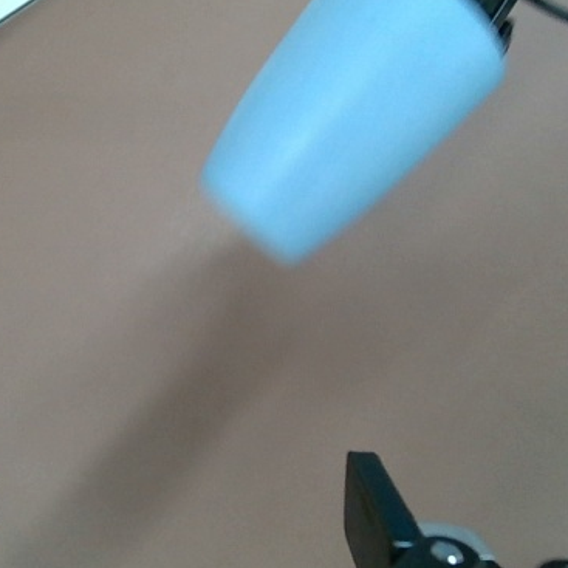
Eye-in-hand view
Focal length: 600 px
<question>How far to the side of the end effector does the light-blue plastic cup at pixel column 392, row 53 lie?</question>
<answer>Something like 9.9 cm right.</answer>
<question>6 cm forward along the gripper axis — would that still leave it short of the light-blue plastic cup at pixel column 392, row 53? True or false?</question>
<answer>True.</answer>
